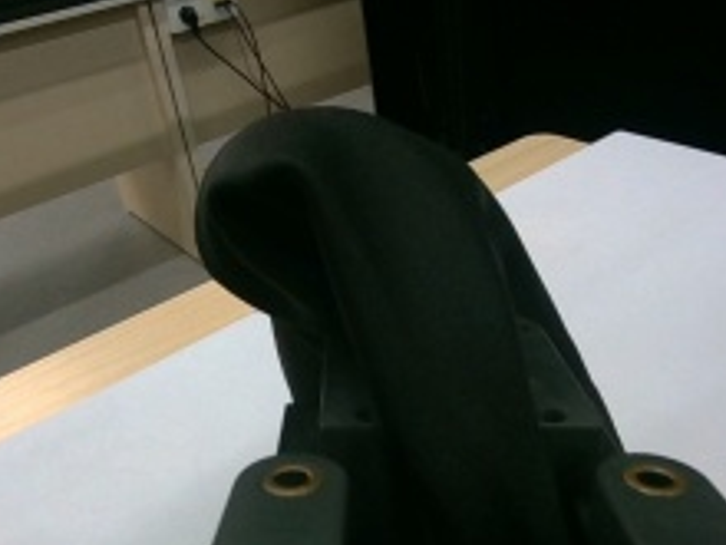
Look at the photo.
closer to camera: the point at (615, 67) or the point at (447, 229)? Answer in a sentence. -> That's the point at (447, 229).
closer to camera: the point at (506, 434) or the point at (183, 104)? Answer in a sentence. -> That's the point at (506, 434).
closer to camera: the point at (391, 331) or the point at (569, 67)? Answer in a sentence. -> That's the point at (391, 331).
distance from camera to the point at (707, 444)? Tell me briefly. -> Maybe 34.4 cm.
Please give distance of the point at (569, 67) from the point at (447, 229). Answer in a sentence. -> My estimate is 135.8 cm.
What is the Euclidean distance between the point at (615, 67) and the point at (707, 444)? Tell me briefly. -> Looks like 105.3 cm.
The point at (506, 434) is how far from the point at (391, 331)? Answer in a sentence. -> The distance is about 1.7 cm.
